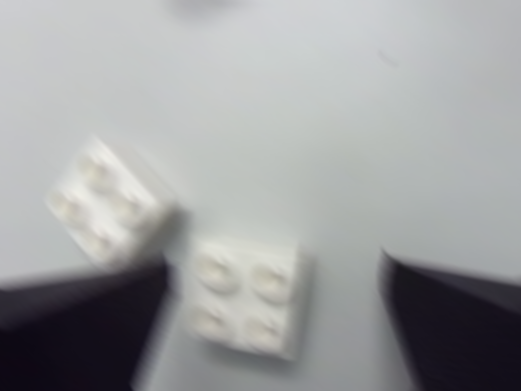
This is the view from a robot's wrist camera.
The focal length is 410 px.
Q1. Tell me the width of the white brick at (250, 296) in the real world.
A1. 30 millimetres

